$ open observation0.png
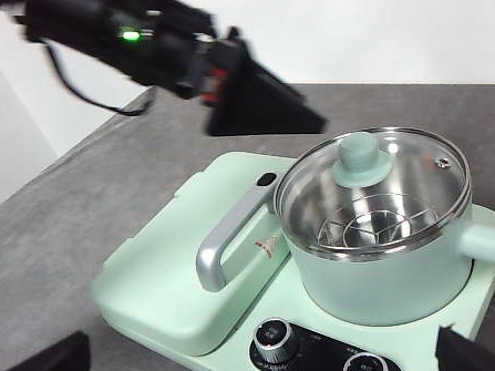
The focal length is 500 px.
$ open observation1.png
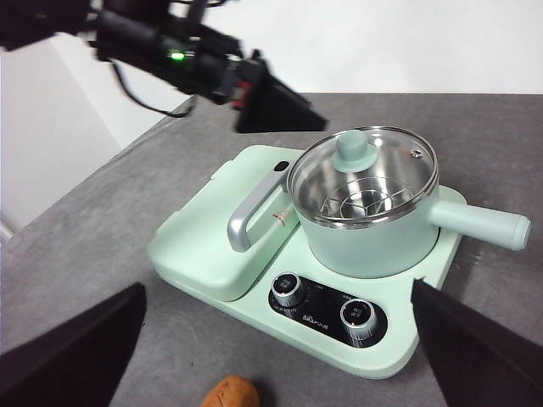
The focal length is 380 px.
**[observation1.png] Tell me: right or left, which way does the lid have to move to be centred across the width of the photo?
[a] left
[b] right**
a

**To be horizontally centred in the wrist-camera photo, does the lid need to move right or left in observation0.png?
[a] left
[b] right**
a

